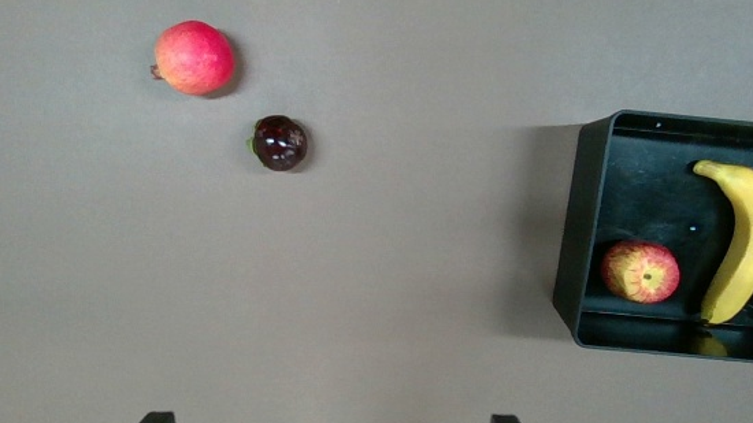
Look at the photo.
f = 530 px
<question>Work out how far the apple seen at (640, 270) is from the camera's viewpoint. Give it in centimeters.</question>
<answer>Roughly 56.6 cm.</answer>
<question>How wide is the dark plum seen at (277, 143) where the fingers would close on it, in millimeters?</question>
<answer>Roughly 58 mm.</answer>
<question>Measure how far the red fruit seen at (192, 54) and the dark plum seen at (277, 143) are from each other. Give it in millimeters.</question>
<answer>Roughly 121 mm.</answer>
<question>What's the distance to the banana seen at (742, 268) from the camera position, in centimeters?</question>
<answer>Roughly 59.0 cm.</answer>
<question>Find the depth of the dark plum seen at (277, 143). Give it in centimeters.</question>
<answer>Roughly 56.5 cm.</answer>
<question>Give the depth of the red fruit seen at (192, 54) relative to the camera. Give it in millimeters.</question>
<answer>Roughly 534 mm.</answer>
